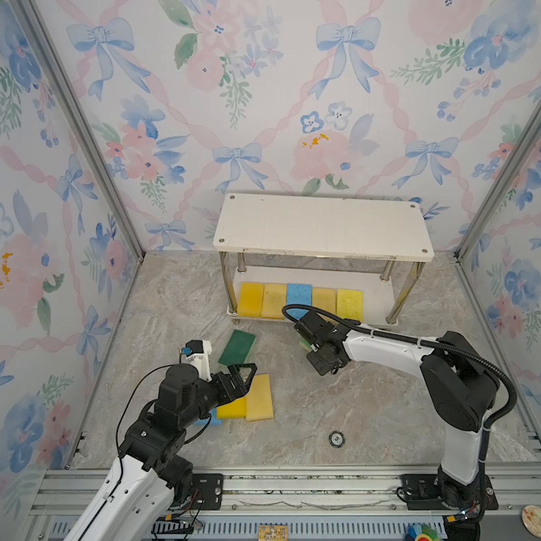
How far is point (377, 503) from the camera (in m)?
0.747
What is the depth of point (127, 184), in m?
1.040
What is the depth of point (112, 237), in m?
1.101
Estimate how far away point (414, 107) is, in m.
0.884
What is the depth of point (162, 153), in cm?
97.3
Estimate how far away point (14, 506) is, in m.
0.690
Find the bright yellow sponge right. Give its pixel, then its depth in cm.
(249, 300), 98.1 cm
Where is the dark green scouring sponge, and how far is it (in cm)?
(240, 343), 98.0 cm
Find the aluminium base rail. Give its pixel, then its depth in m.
(317, 503), 0.744 m
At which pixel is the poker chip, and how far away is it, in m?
(336, 439), 0.830 m
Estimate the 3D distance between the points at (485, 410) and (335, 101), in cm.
78.0
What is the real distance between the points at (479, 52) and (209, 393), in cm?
97.6
